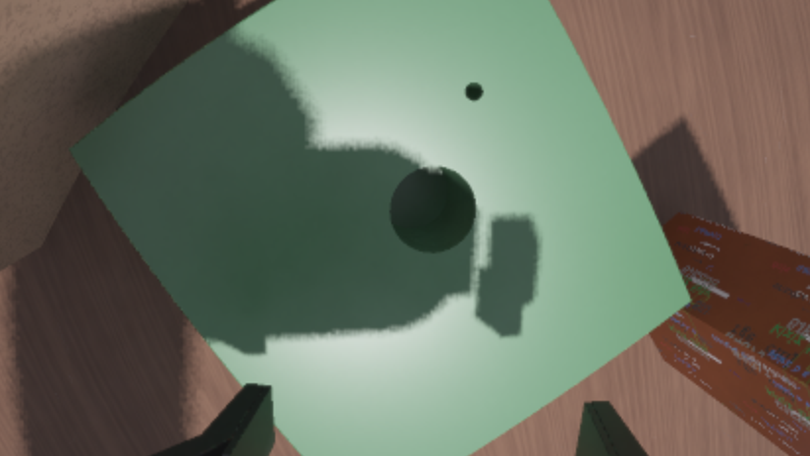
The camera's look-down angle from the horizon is 75°.
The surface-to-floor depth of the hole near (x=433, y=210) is 3 cm.
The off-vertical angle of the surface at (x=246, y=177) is 90°.
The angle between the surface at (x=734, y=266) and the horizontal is 90°.
